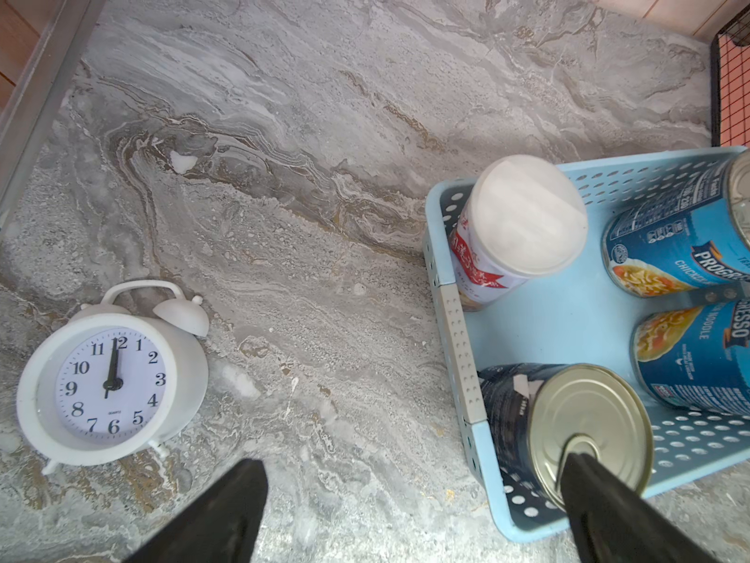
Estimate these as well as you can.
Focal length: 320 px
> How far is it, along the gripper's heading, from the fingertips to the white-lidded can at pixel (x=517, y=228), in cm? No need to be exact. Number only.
10
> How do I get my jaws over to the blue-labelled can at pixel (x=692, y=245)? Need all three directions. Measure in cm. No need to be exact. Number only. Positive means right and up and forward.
(20, 1, 16)
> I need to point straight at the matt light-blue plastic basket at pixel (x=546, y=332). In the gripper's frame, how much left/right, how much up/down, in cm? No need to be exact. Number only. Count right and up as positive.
(12, -8)
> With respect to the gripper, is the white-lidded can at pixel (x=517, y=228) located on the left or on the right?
right
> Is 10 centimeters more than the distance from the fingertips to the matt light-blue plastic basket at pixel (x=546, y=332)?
no
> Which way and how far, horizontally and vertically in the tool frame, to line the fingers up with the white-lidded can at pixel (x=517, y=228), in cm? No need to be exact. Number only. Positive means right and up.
(5, 4)
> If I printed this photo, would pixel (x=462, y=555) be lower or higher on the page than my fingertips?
lower
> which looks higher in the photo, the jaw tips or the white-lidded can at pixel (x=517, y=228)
the white-lidded can at pixel (x=517, y=228)
